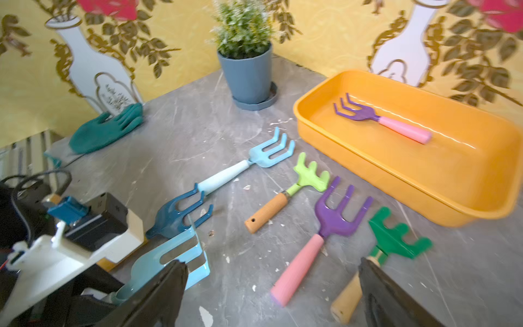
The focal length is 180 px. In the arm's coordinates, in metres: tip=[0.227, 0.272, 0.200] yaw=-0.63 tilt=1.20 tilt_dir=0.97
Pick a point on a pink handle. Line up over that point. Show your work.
Pink handle: at (286, 286)
Where the gripper would land: (274, 313)
Error right in the picture ~ 0.017 m
Error up in the picture ~ 0.024 m
Picture right, in the arm's axes = (cos(yaw), sin(yaw)) = (cos(-0.63), sin(-0.63)) = (0.808, -0.589)
Picture up, in the arm's axes = (-sin(yaw), cos(yaw)) = (0.589, 0.808)
Move = error right * picture right + error up * picture up = 0.017 * (0.808, -0.589) + 0.024 * (0.589, 0.808) = (0.028, 0.009) m
Goal = tip + move = (0.227, 0.272) + (0.028, 0.009) = (0.255, 0.281) m
Length of the move = sqrt(0.028**2 + 0.009**2) = 0.029 m
Lined up to begin with (within 0.02 m)? 0.029 >= 0.02, so no
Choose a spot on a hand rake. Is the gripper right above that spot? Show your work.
Hand rake: at (391, 244)
Where the gripper would land: (274, 313)
Error right in the picture ~ 0.177 m
Error up in the picture ~ 0.077 m
Picture right, in the arm's axes = (cos(yaw), sin(yaw)) = (cos(-0.63), sin(-0.63)) = (0.808, -0.589)
Picture up, in the arm's axes = (-sin(yaw), cos(yaw)) = (0.589, 0.808)
Move = error right * picture right + error up * picture up = 0.177 * (0.808, -0.589) + 0.077 * (0.589, 0.808) = (0.188, -0.042) m
Goal = tip + move = (0.227, 0.272) + (0.188, -0.042) = (0.415, 0.230) m
Length of the move = sqrt(0.188**2 + (-0.042)**2) = 0.193 m
Lined up (within 0.02 m)? 0.193 >= 0.02, so no
